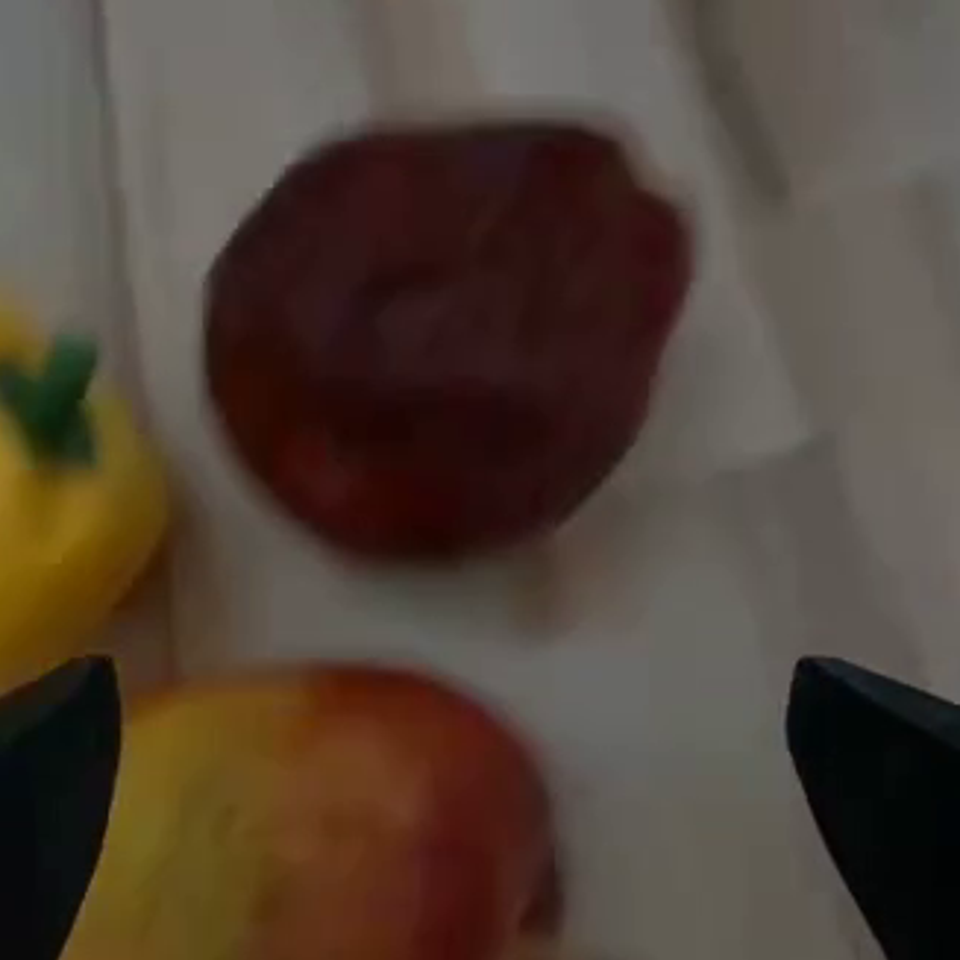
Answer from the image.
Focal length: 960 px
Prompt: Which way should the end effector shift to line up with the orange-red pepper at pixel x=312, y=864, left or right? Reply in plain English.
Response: In the photo, the orange-red pepper at pixel x=312, y=864 is found to the left of the gripper.

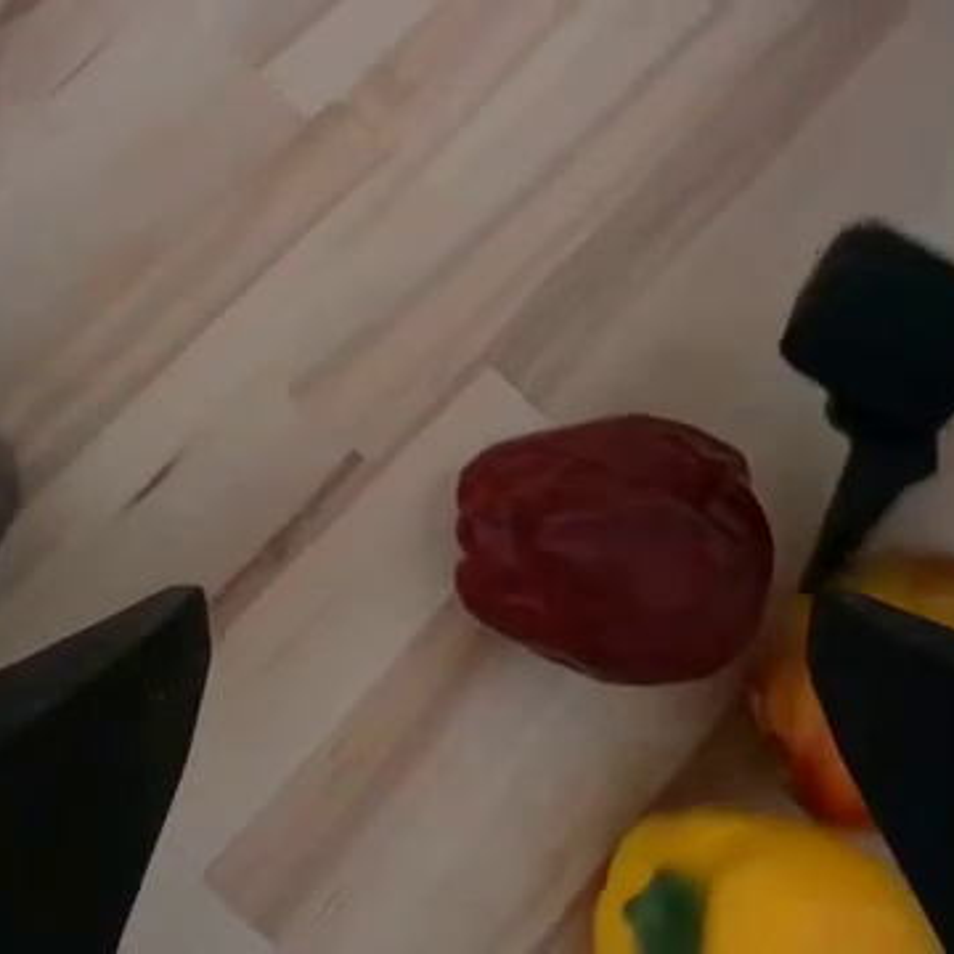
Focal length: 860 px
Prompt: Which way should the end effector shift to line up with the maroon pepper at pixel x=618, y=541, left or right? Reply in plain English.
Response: In the photo, the maroon pepper at pixel x=618, y=541 is found to the right of the gripper.

